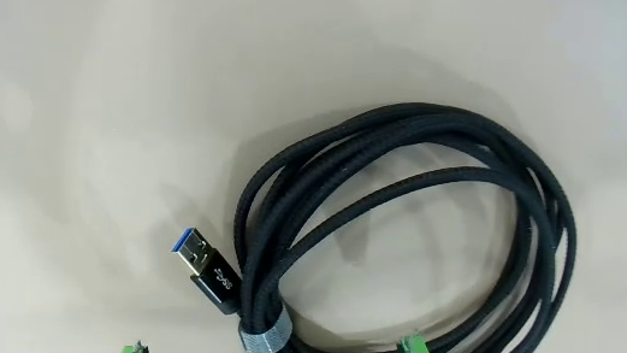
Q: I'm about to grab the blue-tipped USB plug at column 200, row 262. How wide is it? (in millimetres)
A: 13 millimetres
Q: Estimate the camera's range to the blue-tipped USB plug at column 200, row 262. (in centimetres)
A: 14.6 centimetres
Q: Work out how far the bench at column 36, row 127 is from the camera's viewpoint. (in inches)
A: 5.4 inches
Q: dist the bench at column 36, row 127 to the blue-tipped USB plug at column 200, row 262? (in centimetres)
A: 7.7 centimetres
